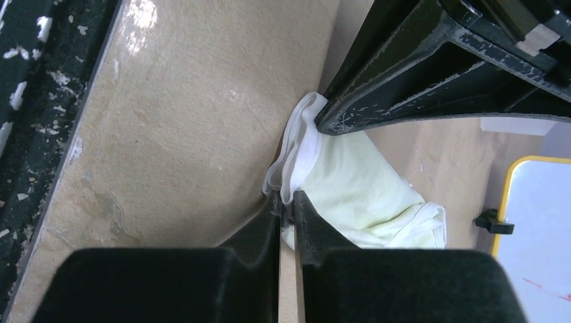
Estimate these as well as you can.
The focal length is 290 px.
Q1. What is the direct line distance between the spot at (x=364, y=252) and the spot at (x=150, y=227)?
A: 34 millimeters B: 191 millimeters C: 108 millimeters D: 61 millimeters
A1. C: 108 millimeters

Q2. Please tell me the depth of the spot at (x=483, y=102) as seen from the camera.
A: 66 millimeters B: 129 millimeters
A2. B: 129 millimeters

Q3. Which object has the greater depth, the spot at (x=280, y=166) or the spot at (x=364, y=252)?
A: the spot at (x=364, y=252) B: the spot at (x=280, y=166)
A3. B: the spot at (x=280, y=166)

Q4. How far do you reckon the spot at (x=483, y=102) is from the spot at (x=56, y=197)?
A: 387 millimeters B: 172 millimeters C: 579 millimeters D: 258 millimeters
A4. B: 172 millimeters

